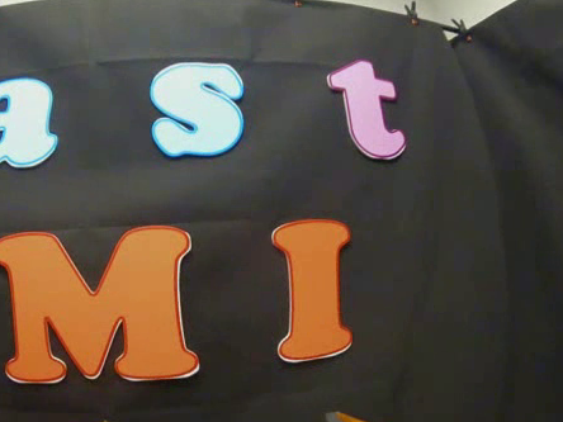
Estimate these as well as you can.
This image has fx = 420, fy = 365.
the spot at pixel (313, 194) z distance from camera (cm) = 84.5
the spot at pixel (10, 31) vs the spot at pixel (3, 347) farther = spot at pixel (10, 31)
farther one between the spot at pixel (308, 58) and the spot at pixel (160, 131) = spot at pixel (308, 58)
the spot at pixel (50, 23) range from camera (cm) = 81.8
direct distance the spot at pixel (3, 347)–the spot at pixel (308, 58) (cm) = 98.0
